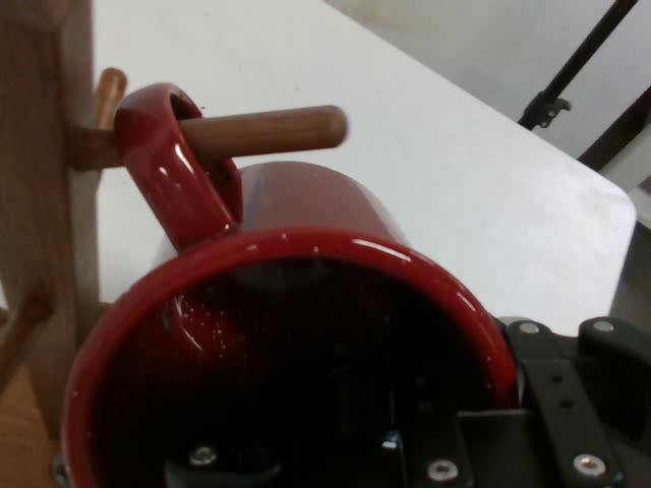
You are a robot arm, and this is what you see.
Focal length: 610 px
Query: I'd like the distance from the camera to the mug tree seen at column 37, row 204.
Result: 6.3 inches
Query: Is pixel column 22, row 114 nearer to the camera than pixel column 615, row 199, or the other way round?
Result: pixel column 22, row 114
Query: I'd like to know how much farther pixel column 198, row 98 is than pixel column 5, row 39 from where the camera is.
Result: 14.9 inches
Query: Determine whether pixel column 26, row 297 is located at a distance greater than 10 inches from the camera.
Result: no
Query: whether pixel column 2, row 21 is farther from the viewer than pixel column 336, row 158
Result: no
